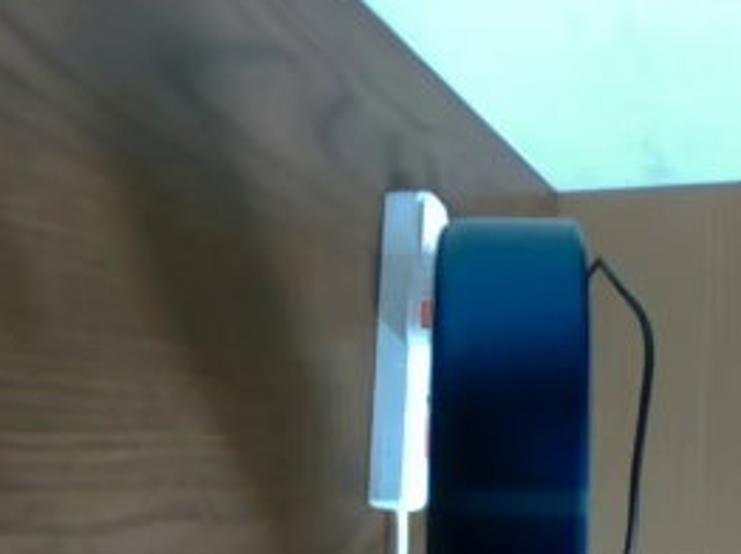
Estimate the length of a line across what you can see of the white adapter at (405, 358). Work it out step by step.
Real size ≈ 20.2 cm
Opposite edges: (396, 509), (415, 193)
Apparent size = √((415 - 396)² + (509 - 193)²) = 317 px
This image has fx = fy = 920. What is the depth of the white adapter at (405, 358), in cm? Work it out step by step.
Depth = focal length · real size / apparent size = 920 · 20.2 / 317 = 58.6 cm
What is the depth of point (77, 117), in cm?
33.9
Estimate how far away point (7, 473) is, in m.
0.31
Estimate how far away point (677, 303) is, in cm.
96.8
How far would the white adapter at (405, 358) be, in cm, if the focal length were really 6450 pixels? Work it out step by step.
Depth = focal length · real size / apparent size = 6450 · 20.2 / 317 = 411.0 cm
